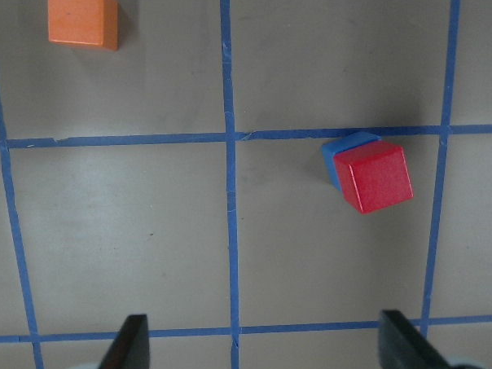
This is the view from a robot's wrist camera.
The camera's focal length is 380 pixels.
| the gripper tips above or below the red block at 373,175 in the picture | below |
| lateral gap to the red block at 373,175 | right 10.9 centimetres |
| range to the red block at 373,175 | 32.8 centimetres |
